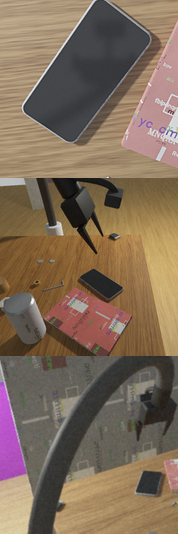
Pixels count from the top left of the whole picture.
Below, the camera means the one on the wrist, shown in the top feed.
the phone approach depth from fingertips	139 mm
